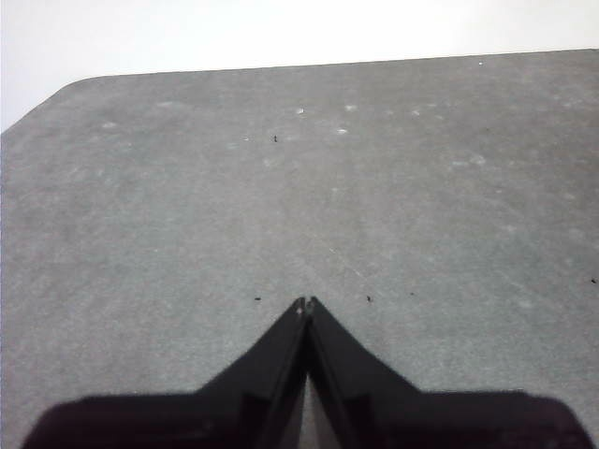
Need depth of the spot at pixel (x=539, y=247) from the camera.
(1) 0.31 m
(2) 0.55 m
(3) 0.10 m
(4) 0.18 m
1
distance camera the spot at pixel (x=314, y=152)
(1) 0.25 m
(2) 0.45 m
2
Can you measure the spot at pixel (x=314, y=152) to the spot at pixel (x=539, y=247)?
(1) 0.23 m
(2) 0.11 m
1
Compute the depth of the spot at pixel (x=168, y=237) in camera coordinates.
(1) 0.34 m
(2) 0.66 m
(3) 0.18 m
1
how far between the spot at pixel (x=184, y=324) and the spot at pixel (x=474, y=40)
(1) 0.66 m
(2) 1.27 m
1
